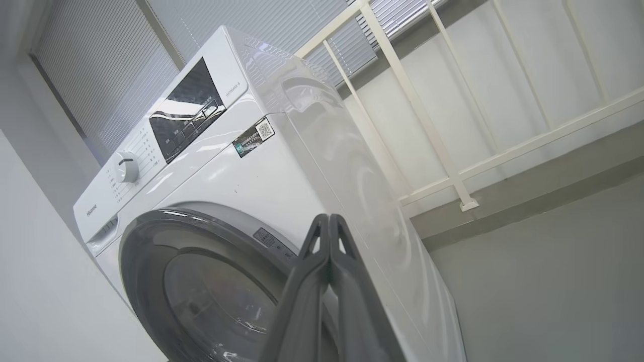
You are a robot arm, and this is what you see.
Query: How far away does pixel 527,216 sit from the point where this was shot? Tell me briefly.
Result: Somewhere near 89.2 cm.
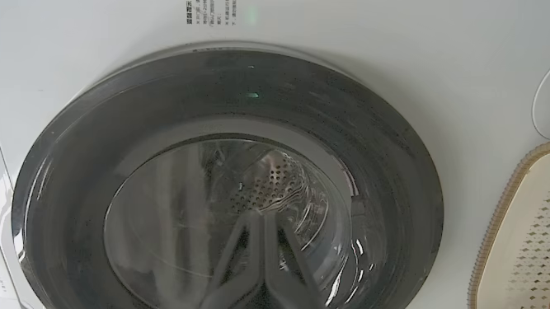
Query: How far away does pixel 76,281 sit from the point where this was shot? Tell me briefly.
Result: Somewhere near 45.6 cm.
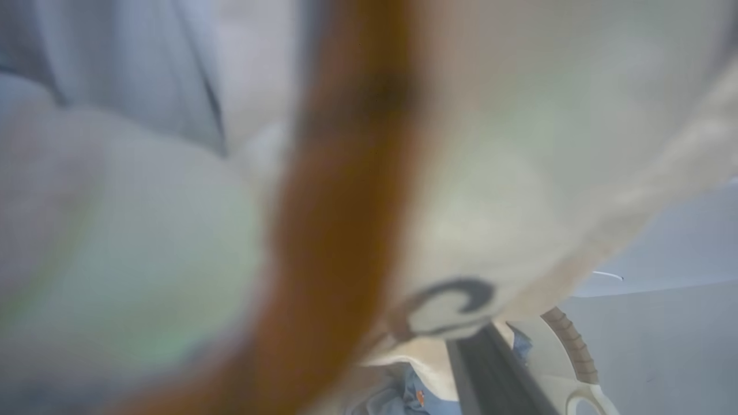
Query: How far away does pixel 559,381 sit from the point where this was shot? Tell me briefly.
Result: Somewhere near 16.8 cm.
